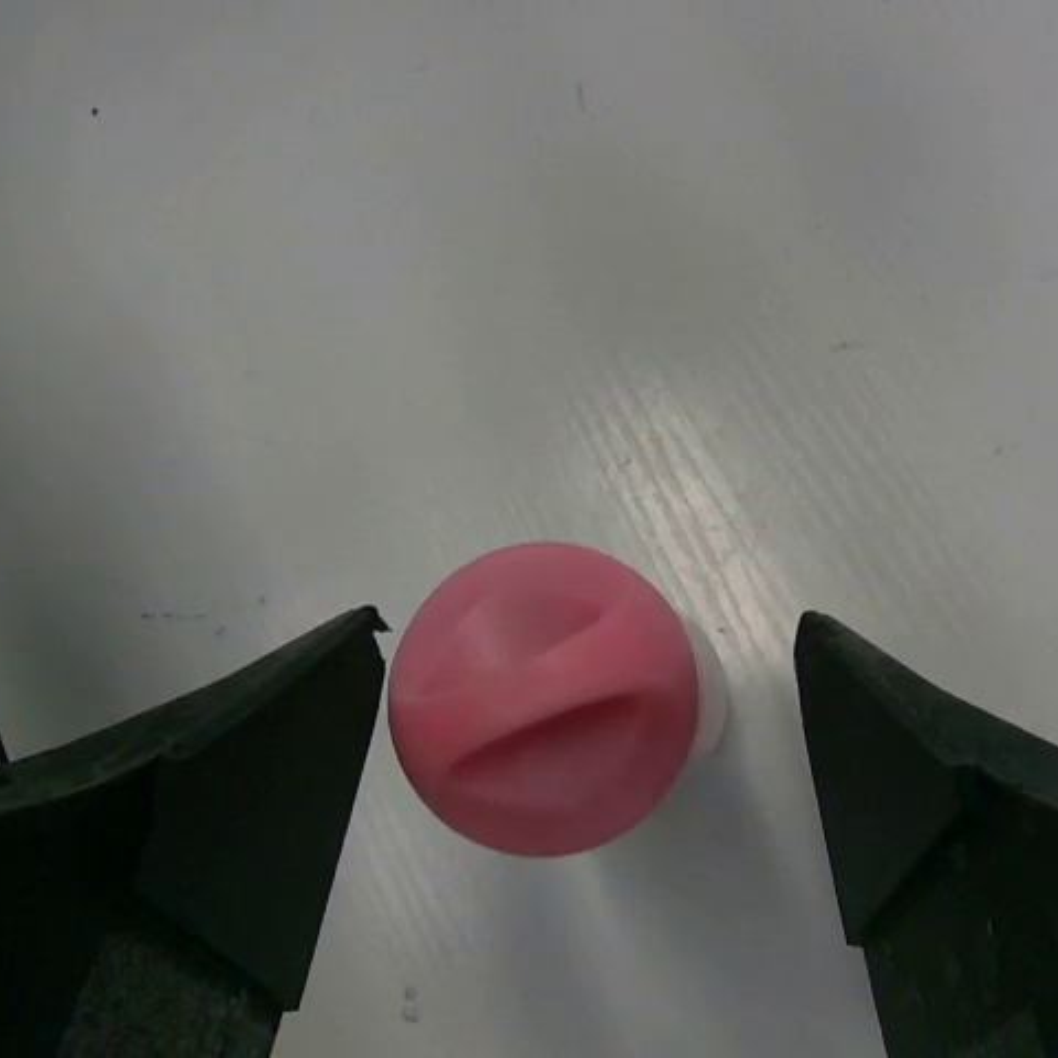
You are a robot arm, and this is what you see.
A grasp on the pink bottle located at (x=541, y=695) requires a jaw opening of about 0.040 meters.
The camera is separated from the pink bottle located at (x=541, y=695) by 0.103 meters.
